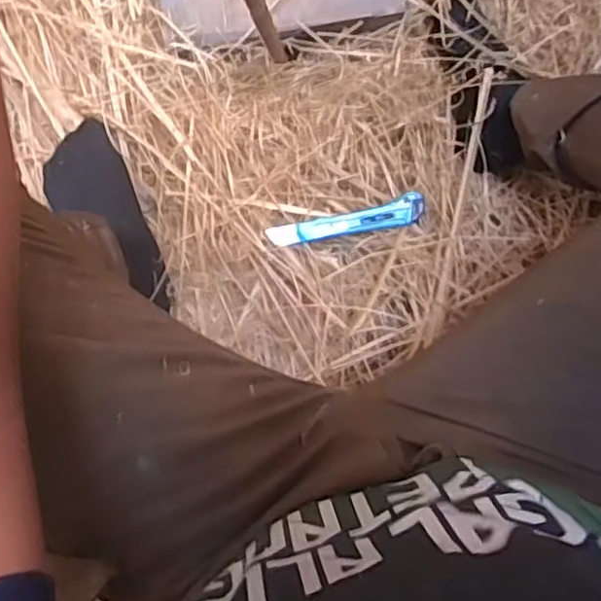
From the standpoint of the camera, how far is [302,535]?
0.386 meters

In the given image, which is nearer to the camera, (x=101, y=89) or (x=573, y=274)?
(x=573, y=274)

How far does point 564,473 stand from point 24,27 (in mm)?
738

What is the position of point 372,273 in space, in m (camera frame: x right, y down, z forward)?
(0.079, -0.033, 0.768)

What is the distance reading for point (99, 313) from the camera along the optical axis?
1.301 feet

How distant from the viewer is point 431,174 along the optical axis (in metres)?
0.791

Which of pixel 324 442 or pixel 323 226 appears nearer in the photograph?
pixel 324 442

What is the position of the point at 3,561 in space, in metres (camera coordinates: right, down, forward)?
(-0.087, 0.075, 0.204)

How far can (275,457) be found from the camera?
18.03 inches

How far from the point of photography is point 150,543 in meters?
0.413

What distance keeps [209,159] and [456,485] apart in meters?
0.489

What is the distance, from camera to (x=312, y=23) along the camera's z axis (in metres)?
0.742

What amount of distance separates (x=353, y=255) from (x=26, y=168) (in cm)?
40.2

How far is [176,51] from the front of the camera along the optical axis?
0.744 metres

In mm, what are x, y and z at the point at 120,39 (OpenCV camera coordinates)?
(-215, -311, 755)

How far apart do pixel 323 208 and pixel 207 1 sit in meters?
0.275

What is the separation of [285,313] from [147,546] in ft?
1.194

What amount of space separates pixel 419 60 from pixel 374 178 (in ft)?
0.519

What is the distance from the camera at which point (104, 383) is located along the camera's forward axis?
0.395 metres

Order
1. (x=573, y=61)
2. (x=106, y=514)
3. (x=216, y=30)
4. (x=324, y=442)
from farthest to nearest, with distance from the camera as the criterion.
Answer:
1. (x=573, y=61)
2. (x=216, y=30)
3. (x=324, y=442)
4. (x=106, y=514)

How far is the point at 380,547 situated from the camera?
1.143 ft

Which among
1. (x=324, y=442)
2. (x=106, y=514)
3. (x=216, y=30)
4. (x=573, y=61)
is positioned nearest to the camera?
(x=106, y=514)

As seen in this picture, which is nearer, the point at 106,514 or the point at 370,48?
the point at 106,514
